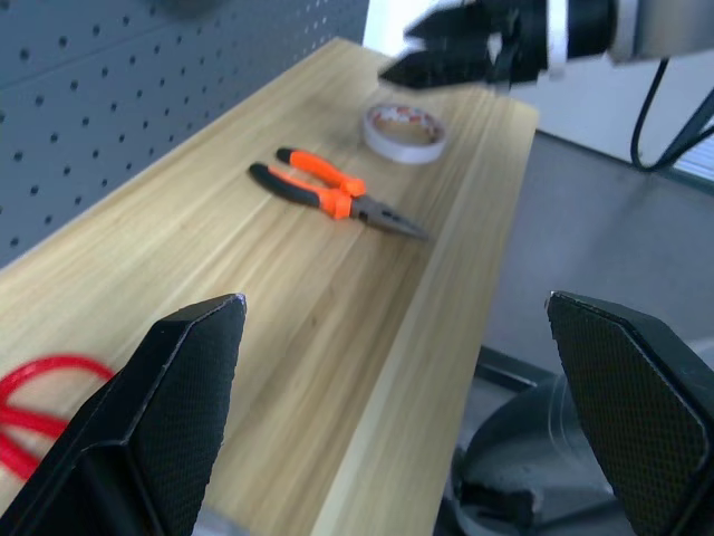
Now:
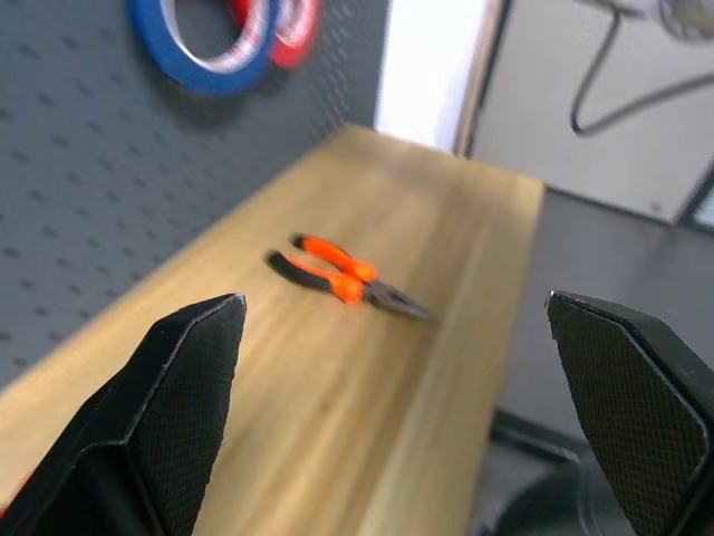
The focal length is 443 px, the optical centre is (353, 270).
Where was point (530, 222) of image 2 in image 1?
[525, 148]
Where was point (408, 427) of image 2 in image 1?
[400, 342]
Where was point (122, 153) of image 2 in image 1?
[83, 31]
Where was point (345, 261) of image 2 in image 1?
[333, 177]
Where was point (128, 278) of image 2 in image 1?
[98, 184]
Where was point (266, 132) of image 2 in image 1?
[247, 32]
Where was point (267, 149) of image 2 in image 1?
[248, 53]
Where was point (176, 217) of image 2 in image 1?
[150, 119]
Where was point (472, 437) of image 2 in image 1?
[464, 352]
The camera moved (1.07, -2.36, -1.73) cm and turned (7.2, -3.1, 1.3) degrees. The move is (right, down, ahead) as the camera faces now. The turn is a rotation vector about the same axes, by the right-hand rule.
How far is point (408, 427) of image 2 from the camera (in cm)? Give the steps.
In image 1: (400, 342)
Lens distortion: small
Without the rotation = (400, 342) rotated by (-7.2, 3.1, -1.3) degrees = (428, 400)
Parallax in y = 400 − 427 = -27 px
Pixels from centre = 400 − 270 = 130 px
Depth = (focal length × move down − pixels from centre × move ahead) / parallax = (443 × (-2.36) − 130 × (-1.73)) / (-27) = (-1045.48 − (-224.9)) / (-27) = -820.58 / (-27) = 30.4 cm
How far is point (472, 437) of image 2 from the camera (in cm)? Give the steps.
In image 1: (464, 352)
Lens distortion: small
Without the rotation = (464, 352) rotated by (-7.2, 3.1, -1.3) degrees = (496, 410)
Parallax in y = 410 − 437 = -27 px
Pixels from centre = 410 − 270 = 140 px
Depth = (focal length × move down − pixels from centre × move ahead) / parallax = (443 × (-2.36) − 140 × (-1.73)) / (-27) = (-1045.48 − (-242.2)) / (-27) = -803.28 / (-27) = 29.8 cm
